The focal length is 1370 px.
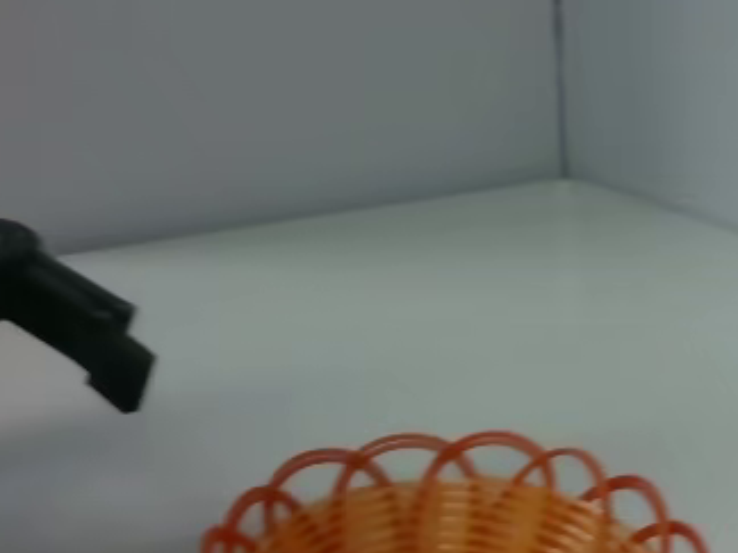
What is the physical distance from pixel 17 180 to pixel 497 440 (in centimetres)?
51.7

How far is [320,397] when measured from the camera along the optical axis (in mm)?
606

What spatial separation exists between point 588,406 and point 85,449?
0.204 meters

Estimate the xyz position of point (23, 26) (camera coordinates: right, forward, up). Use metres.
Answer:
(-0.199, 0.844, 0.146)

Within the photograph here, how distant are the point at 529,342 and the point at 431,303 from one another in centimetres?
8.5

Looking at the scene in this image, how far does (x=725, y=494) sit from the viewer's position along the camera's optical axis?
47.8cm

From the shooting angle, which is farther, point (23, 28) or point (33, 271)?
point (23, 28)

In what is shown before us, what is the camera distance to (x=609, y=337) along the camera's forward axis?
0.648 meters

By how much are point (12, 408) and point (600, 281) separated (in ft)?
1.006

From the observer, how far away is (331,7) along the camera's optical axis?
0.900 m

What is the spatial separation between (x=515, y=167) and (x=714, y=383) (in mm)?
412

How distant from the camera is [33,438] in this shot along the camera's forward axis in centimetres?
58.6

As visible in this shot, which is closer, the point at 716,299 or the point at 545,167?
the point at 716,299

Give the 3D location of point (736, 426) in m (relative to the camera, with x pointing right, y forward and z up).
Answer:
(0.145, 0.534, -0.060)

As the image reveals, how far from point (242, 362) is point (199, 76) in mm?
284

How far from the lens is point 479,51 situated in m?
0.942

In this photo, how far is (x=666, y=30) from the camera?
32.81 inches

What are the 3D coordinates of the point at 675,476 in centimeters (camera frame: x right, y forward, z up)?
(11.2, 49.6, -7.4)

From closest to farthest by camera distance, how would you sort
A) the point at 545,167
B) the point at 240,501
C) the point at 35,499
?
the point at 240,501
the point at 35,499
the point at 545,167

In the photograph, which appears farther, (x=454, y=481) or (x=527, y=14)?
(x=527, y=14)

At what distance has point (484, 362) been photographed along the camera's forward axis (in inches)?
24.82

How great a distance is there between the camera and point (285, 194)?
0.921m

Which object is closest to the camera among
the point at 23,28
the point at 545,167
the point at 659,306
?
the point at 659,306
